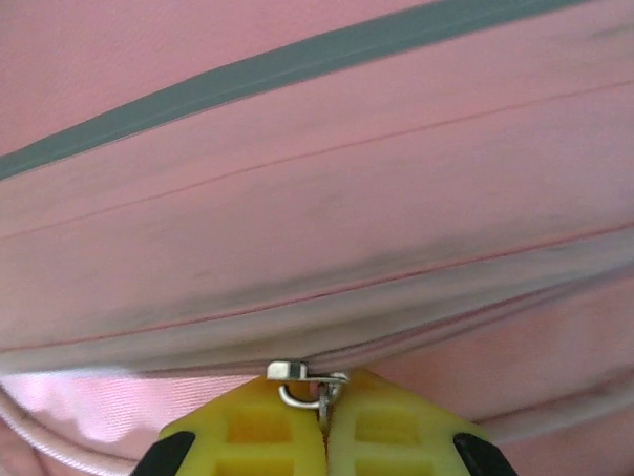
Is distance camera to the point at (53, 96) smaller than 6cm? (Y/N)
N
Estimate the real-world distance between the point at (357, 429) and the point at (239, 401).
2.1cm
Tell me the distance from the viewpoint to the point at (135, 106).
11.0cm
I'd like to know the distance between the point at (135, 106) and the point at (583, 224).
11.2cm
